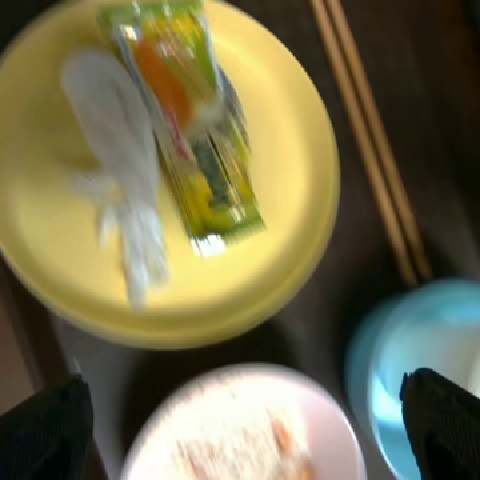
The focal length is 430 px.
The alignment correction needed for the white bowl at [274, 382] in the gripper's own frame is 16 mm to the right and 85 mm down.
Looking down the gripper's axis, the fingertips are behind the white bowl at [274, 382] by 91 mm.
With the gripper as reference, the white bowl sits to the right.
